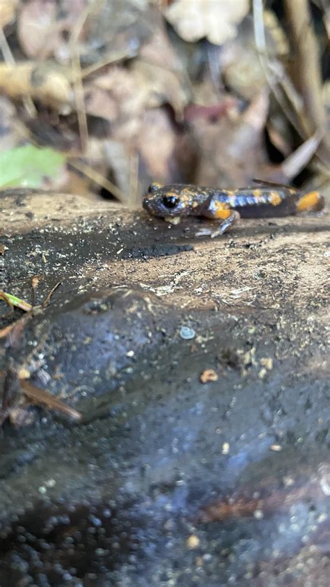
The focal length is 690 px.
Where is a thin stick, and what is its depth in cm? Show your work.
Position in the image: (46, 399)
Edges: (20, 383), (80, 417)
Span in the image = √((80 − 20)² + (417 − 383)²) = 69 px
Actual span ≈ 1.7 cm
Distance = focal length × actual span ÷ span in the image = 690 × 1.7 ÷ 69 = 17.0 cm
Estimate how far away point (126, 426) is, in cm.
16.9
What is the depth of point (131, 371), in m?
0.17
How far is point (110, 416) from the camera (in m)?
0.17
